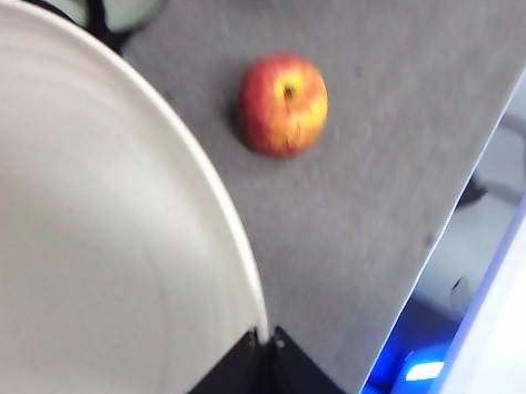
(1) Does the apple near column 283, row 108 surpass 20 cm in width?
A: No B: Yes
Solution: A
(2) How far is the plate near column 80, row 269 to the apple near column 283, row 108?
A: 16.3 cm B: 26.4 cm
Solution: B
